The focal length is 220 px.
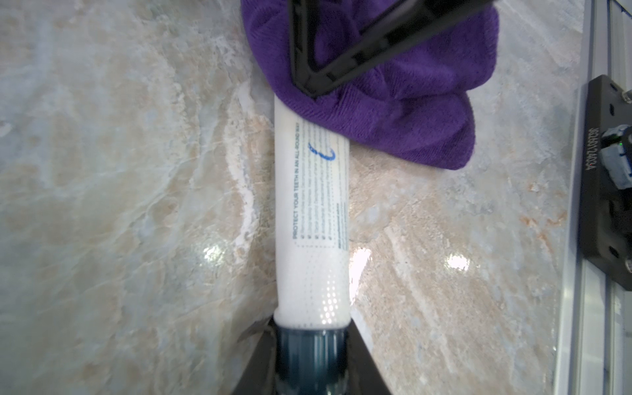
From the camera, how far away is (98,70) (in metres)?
0.104

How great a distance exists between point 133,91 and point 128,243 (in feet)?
0.222

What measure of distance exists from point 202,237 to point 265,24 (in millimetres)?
97

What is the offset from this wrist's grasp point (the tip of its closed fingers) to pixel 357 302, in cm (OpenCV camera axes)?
(2.2, -0.2, 1.5)

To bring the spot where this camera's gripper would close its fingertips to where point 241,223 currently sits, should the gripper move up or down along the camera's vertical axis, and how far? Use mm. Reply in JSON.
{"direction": "up", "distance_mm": 39}

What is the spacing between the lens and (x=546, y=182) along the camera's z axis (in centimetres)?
17.6

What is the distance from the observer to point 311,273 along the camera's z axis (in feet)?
0.275

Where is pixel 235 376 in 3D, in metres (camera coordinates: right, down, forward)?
(-0.031, 0.068, 0.090)

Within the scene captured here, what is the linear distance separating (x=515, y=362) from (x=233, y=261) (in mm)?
169

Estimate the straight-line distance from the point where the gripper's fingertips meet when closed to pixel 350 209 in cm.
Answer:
5.5

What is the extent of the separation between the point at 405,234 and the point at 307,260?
2.76 inches

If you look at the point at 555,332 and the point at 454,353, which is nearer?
the point at 454,353

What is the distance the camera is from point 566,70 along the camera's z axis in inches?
9.00

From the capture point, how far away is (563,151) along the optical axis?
0.192 m

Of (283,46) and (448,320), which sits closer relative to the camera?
(283,46)

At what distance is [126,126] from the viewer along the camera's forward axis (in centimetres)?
10.1

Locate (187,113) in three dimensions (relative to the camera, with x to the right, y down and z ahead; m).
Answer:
(-0.062, -0.039, 0.110)

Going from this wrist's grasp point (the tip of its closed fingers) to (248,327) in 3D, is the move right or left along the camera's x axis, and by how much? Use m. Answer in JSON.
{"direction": "left", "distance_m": 0.028}

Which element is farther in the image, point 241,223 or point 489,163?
point 489,163

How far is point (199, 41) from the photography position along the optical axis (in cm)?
12.0

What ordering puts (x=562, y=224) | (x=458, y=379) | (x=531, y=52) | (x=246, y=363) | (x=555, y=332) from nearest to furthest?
(x=246, y=363), (x=458, y=379), (x=555, y=332), (x=562, y=224), (x=531, y=52)

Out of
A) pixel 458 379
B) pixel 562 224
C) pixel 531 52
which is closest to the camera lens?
pixel 458 379

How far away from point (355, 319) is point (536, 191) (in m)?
0.174

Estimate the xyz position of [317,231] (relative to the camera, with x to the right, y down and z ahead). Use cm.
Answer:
(0.2, 1.3, 9.0)

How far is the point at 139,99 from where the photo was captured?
0.346 feet

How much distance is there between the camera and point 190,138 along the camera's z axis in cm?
10.7

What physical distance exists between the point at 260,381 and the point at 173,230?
6.7cm
